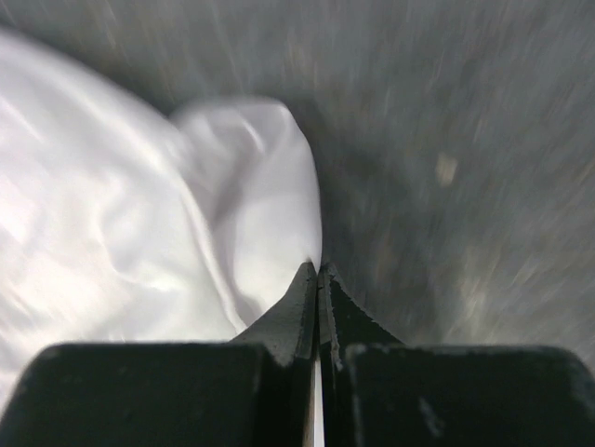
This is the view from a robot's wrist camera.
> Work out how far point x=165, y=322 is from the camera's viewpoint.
0.233 m.
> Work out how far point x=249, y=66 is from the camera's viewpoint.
0.219 m.
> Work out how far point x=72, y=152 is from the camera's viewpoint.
0.241 m.
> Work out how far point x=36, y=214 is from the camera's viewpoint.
0.256 m.
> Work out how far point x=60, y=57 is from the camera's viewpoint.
0.238 m.
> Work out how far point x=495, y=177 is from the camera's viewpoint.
0.184 m.
